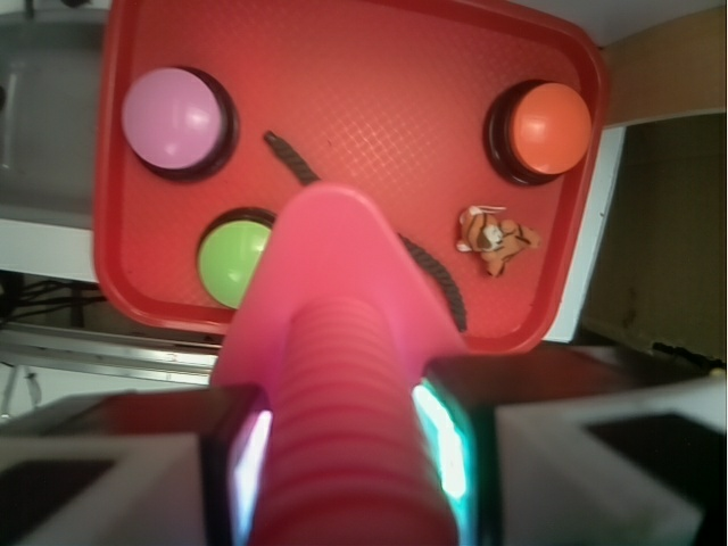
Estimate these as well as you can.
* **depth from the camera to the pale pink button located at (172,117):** 26cm
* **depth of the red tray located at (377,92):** 30cm
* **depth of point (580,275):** 36cm
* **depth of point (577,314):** 37cm
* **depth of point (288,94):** 30cm
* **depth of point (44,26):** 27cm
